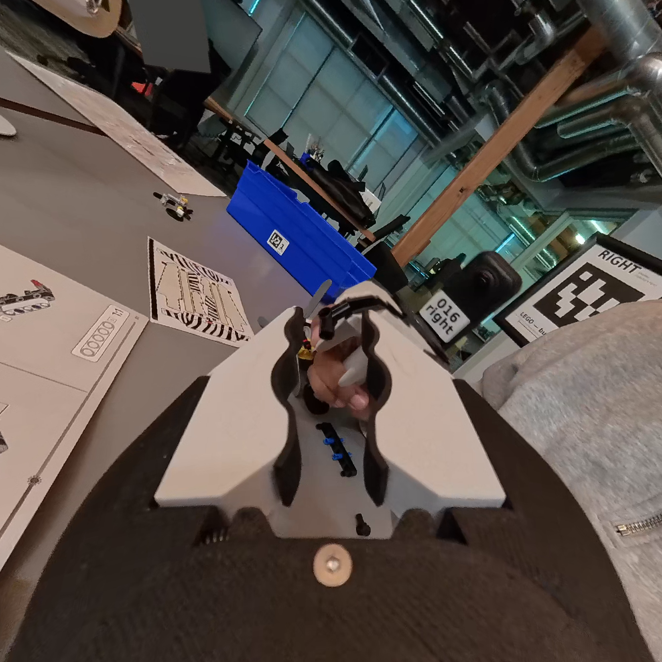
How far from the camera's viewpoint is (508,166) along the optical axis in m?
3.949

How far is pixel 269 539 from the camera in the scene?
0.052 meters

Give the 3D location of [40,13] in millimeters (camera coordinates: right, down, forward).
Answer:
(-3467, -3771, 4133)

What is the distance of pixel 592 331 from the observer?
0.336 meters

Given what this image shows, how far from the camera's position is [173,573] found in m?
0.048

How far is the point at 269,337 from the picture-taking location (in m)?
0.113

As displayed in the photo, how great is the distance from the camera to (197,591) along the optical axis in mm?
46

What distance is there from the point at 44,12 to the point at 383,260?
5.214 metres

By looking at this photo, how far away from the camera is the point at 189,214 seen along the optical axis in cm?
49.7

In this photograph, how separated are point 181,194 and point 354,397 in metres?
0.480

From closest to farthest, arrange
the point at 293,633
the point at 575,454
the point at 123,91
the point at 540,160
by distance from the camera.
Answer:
1. the point at 293,633
2. the point at 575,454
3. the point at 123,91
4. the point at 540,160

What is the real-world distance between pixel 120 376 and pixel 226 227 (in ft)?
1.433

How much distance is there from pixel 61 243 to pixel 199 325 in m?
0.115

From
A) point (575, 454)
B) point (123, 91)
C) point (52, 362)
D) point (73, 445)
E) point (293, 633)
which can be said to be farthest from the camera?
point (123, 91)

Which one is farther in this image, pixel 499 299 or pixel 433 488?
pixel 499 299

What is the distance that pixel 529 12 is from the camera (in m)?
2.329

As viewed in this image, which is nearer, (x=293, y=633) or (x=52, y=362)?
(x=293, y=633)

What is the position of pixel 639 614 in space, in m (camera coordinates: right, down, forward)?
(0.172, 0.159, 0.169)

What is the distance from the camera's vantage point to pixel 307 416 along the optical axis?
0.997 ft

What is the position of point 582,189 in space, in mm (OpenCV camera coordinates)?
(2813, -1565, 3621)

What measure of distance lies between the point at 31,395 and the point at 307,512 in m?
0.167

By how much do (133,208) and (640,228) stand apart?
3.616 m

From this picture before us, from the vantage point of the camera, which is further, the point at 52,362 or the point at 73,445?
the point at 52,362
